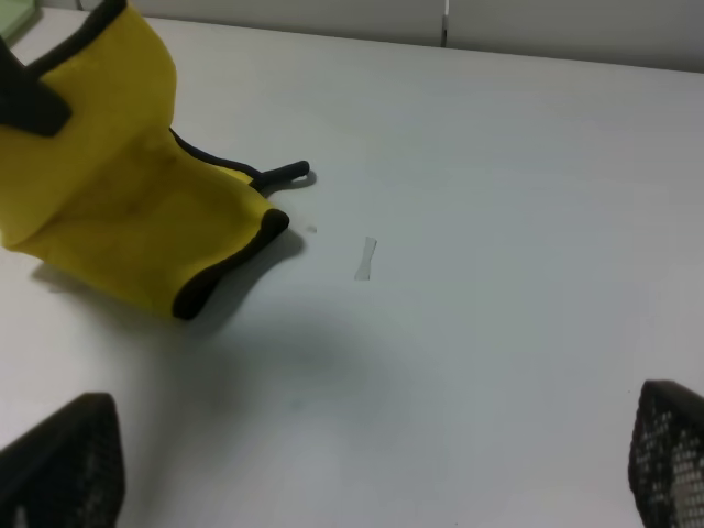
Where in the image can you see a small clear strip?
[363,261]

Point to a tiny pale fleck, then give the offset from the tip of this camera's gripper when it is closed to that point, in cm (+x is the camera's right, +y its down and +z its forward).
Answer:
(310, 230), offset (-3.5, -6.0, 38.7)

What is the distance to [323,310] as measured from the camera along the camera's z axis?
45.6 cm

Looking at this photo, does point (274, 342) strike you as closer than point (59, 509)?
No

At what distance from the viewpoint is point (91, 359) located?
0.44 meters

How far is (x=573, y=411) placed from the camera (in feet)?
1.31

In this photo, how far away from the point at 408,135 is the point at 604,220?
0.18 metres

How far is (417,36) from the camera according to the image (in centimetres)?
66.2

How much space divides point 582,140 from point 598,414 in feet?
0.84

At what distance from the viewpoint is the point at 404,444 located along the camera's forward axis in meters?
0.39

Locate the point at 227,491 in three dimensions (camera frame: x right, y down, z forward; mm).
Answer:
(-69, 126, 378)

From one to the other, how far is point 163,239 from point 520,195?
0.27 m

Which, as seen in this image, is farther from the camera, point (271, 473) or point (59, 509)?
point (271, 473)

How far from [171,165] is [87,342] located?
137 mm

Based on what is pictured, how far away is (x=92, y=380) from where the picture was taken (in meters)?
0.43

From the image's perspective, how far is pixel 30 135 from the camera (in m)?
0.32

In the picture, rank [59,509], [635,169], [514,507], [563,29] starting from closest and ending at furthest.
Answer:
[59,509] < [514,507] < [635,169] < [563,29]

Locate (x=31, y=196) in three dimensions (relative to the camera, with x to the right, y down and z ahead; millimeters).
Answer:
(-175, -39, 368)

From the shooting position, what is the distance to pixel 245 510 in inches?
14.58
